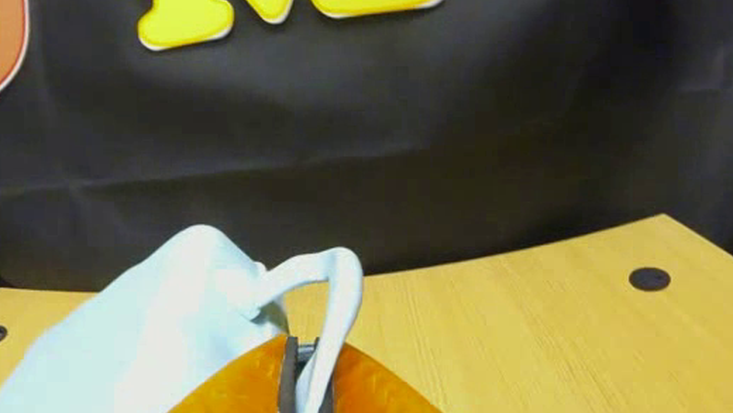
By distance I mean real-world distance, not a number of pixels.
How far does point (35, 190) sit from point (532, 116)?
0.62m

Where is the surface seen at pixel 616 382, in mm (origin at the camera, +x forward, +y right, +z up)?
(310, 214, -175)

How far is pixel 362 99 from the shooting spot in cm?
44.6

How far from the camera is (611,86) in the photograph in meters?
0.46

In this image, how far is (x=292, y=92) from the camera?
1.437ft

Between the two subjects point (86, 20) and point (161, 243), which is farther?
point (161, 243)

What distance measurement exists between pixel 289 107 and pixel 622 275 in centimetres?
42.4

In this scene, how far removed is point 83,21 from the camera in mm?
387

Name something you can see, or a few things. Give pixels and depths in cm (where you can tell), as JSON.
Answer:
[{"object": "pale blue suitcase", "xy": [106, 371]}, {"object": "wooden table", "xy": [613, 399], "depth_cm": 29.4}]

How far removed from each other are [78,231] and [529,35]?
603mm

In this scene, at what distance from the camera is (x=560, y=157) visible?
0.49 metres

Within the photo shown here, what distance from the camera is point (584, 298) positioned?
427 millimetres

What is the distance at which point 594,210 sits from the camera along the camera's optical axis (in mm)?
529

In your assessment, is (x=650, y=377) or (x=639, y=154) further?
(x=639, y=154)

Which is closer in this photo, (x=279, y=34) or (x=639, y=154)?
(x=279, y=34)

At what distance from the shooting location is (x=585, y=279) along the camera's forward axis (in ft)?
1.49

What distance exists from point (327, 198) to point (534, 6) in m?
0.33

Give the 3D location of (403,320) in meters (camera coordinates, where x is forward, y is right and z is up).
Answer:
(0.451, 0.040, -0.135)
